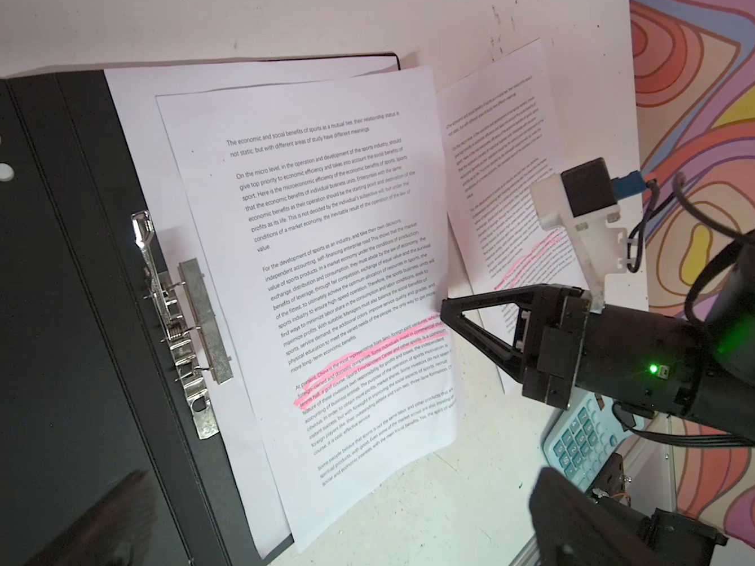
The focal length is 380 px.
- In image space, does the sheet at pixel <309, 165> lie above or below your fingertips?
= above
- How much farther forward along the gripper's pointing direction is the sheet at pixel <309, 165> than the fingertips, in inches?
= 8.4
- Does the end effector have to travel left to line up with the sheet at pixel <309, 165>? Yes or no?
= yes
